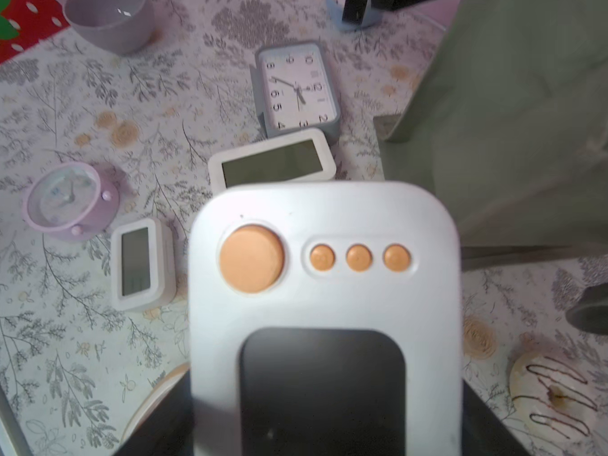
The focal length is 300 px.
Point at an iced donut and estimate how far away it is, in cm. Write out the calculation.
Position in the image: (550, 391)
Edge pixels: (538, 434), (567, 363)
Size in pixels = √((567 - 538)² + (434 - 363)²) = 77 px
Real size ≈ 6.5 cm
Depth = focal length · real size / size in pixels = 300 · 6.5 / 77 = 25.3 cm
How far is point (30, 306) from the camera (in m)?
0.327
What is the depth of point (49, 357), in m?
0.308
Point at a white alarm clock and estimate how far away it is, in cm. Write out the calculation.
Position in the image: (143, 254)
Edge pixels: (142, 219), (143, 310)
Size in pixels = √((143 - 142)² + (310 - 219)²) = 91 px
Real size ≈ 9.1 cm
Depth = focal length · real size / size in pixels = 300 · 9.1 / 91 = 30.0 cm
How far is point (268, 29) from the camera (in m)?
0.503
